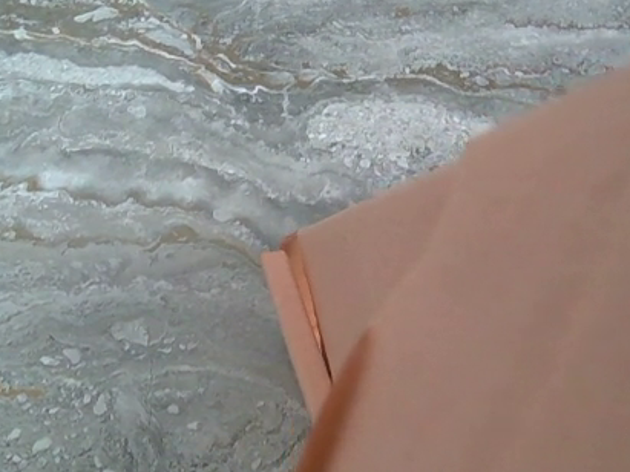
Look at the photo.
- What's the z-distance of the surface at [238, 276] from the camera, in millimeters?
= 180
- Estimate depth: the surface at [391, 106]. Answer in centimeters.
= 22.4
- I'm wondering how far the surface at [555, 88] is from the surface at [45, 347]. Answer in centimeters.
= 20.0
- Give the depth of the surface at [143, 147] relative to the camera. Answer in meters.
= 0.209
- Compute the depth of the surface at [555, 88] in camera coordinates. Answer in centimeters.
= 23.3
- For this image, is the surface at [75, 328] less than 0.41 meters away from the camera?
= Yes.
